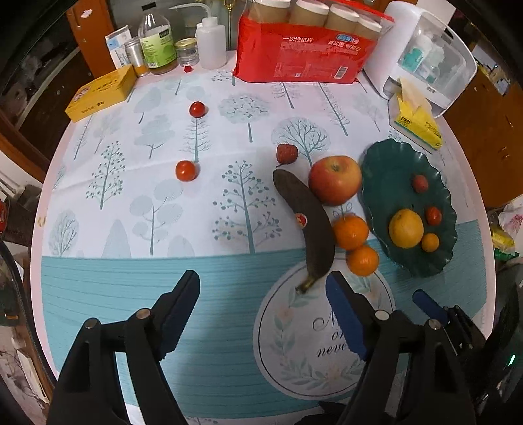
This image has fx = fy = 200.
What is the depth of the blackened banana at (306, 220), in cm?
23.9
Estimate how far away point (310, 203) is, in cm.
22.8
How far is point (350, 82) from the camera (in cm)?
35.8
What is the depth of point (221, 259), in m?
0.23
